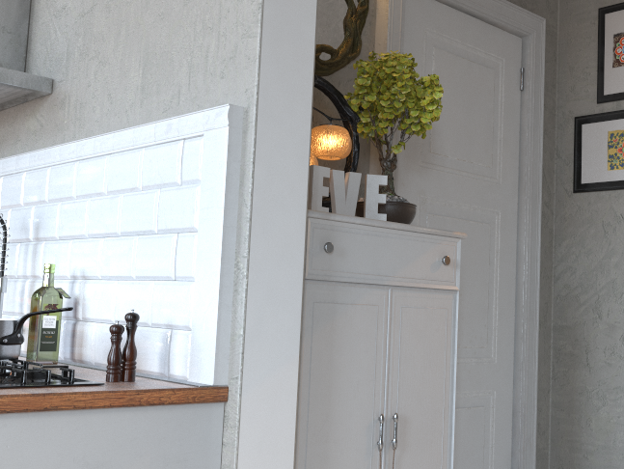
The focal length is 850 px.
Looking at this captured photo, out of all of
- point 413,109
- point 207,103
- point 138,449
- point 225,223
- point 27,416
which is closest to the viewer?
point 27,416

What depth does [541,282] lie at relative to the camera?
358 centimetres

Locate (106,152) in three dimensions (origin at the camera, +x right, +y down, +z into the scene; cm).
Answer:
(-59, -23, 248)

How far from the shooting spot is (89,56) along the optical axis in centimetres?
271

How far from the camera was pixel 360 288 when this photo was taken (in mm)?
2297

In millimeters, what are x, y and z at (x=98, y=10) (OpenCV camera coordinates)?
(-664, -700, 2694)

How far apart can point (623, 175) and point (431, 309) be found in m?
1.39

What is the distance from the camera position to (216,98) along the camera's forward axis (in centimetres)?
215

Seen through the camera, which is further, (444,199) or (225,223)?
(444,199)

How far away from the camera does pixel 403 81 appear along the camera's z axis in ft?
8.26

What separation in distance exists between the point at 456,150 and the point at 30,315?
1716 mm

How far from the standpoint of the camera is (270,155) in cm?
205

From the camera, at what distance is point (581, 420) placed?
3.47 m

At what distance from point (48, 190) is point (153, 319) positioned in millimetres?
778

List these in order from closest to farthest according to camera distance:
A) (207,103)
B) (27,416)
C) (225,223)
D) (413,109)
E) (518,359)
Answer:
(27,416)
(225,223)
(207,103)
(413,109)
(518,359)

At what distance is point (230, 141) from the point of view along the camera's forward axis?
2032mm

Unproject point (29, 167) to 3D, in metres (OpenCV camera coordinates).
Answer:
(-0.93, -0.22, 2.87)

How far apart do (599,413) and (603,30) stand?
1.59 m

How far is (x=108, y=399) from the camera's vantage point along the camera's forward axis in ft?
5.91

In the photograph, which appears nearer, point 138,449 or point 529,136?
point 138,449

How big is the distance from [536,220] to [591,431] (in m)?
0.89

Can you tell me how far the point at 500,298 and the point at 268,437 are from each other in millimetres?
1595
